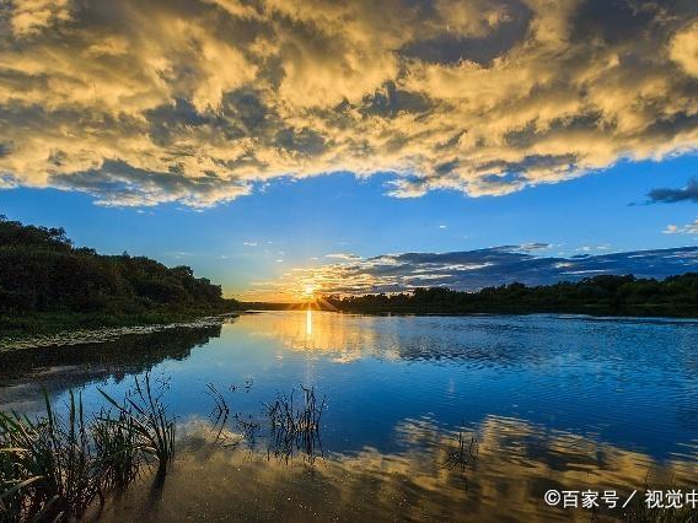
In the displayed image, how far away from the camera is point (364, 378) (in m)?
24.2

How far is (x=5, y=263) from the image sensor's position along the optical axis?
2057 inches

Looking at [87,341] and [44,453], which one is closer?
[44,453]

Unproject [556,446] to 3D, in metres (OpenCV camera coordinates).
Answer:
(5.90, 5.28, 13.35)

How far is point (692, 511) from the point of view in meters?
8.45

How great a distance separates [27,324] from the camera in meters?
38.9

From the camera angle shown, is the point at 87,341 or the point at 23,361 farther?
the point at 87,341

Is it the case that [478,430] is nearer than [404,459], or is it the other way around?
[404,459]

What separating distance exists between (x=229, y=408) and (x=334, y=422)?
452cm

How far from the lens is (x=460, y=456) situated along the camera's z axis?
12187mm

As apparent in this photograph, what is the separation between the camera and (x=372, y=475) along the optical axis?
427 inches

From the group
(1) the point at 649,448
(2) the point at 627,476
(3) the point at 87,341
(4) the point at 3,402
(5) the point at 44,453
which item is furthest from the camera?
(3) the point at 87,341

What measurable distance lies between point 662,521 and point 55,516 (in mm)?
10491

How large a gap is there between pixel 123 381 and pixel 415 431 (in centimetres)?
1498

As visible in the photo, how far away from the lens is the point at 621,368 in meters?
27.3

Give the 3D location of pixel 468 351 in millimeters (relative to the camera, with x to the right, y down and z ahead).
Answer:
(9059, 6851, 35368)

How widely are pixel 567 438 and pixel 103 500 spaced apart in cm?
1243

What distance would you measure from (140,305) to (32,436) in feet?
225

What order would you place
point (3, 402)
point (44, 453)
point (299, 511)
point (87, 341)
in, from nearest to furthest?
point (44, 453)
point (299, 511)
point (3, 402)
point (87, 341)

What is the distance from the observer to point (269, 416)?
1627cm

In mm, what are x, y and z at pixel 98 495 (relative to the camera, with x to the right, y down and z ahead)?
(-4988, 4670, 9192)

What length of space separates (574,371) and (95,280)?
6161cm

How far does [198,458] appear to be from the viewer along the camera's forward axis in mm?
11883
